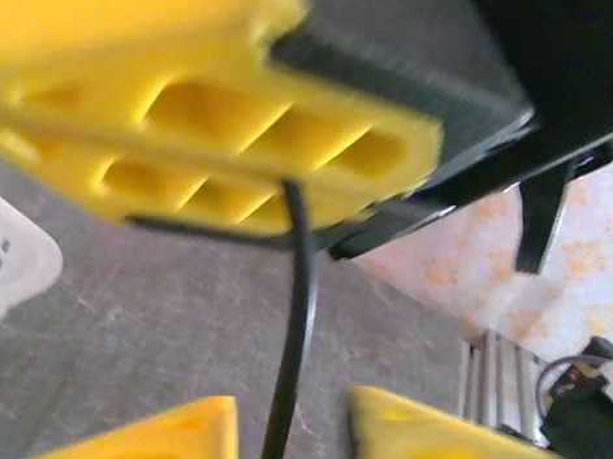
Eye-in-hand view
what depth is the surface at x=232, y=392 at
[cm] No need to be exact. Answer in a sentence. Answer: The surface at x=232, y=392 lies at roughly 43 cm from the camera.
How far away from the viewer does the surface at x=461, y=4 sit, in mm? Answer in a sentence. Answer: The surface at x=461, y=4 has a depth from the camera of 65 mm.
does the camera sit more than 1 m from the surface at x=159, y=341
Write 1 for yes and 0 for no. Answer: 0
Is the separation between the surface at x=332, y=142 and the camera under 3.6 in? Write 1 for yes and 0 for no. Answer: 1
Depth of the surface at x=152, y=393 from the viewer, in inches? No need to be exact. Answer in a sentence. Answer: The camera is separated from the surface at x=152, y=393 by 15 in.
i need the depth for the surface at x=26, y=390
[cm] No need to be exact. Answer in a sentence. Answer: The camera is separated from the surface at x=26, y=390 by 34 cm.
